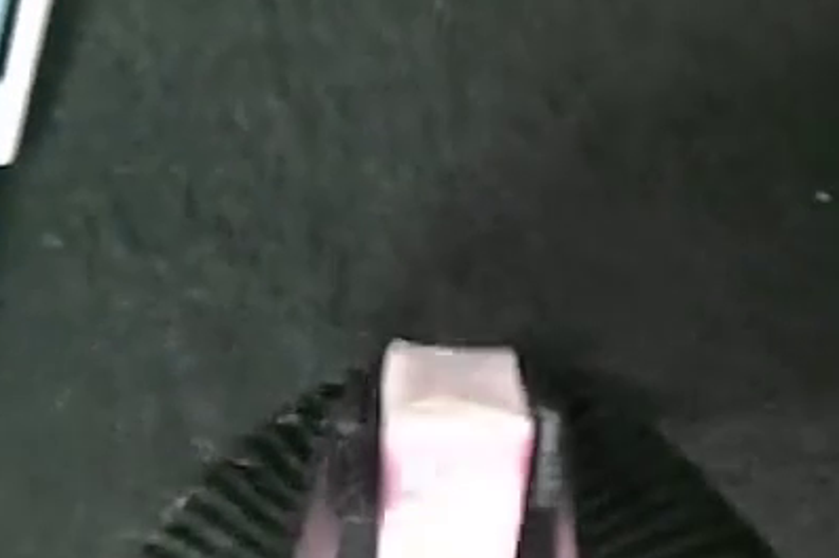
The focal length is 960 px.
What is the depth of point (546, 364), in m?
0.12
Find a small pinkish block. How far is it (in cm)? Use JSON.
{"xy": [457, 425], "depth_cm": 11.5}
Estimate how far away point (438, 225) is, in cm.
11.1
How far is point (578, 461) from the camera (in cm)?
11.1
